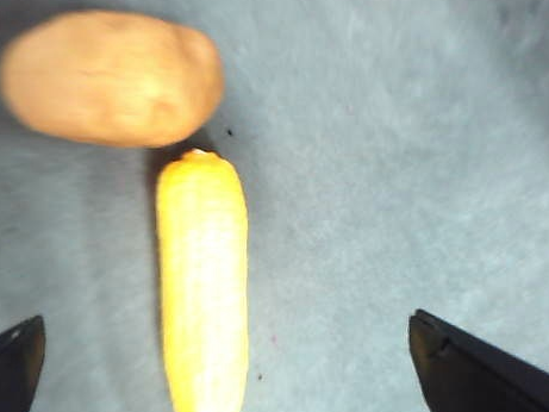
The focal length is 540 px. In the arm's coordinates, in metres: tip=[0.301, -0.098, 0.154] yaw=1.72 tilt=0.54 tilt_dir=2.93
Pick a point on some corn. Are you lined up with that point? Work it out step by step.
Corn: pixel (203, 293)
Going straight down, the gripper lands at: (179, 317)
Offset right in the picture: about 0.011 m
Offset up in the picture: about 0.010 m
Picture right, in the arm's axes = (cos(yaw), sin(yaw)) = (cos(1.72), sin(1.72)) = (-0.149, 0.989)
Picture up, in the arm's axes = (-sin(yaw), cos(yaw)) = (-0.989, -0.149)
Move = offset right * picture right + offset up * picture up = 0.011 * (-0.149, 0.989) + 0.010 * (-0.989, -0.149) = (-0.012, 0.009) m
New position = tip + move = (0.301, -0.098) + (-0.012, 0.009) = (0.289, -0.089) m
Length of the move = sqrt((-0.012)^2 + 0.009^2) = 0.015 m
Lined up (within 0.02 m)? 0.015 < 0.02, so yes
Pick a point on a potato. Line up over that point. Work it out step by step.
Potato: pixel (111, 77)
Going straight down, the gripper lands at: (179, 317)
Offset right in the picture: about -0.031 m
Offset up in the picture: about 0.097 m
Picture right, in the arm's axes = (cos(yaw), sin(yaw)) = (cos(1.72), sin(1.72)) = (-0.149, 0.989)
Picture up, in the arm's axes = (-sin(yaw), cos(yaw)) = (-0.989, -0.149)
Move = offset right * picture right + offset up * picture up = -0.031 * (-0.149, 0.989) + 0.097 * (-0.989, -0.149) = (-0.091, -0.045) m
New position = tip + move = (0.301, -0.098) + (-0.091, -0.045) = (0.210, -0.143) m
Length of the move = sqrt((-0.091)^2 + (-0.045)^2) = 0.102 m
Lined up to begin with (within 0.02 m)? 0.102 >= 0.02, so no
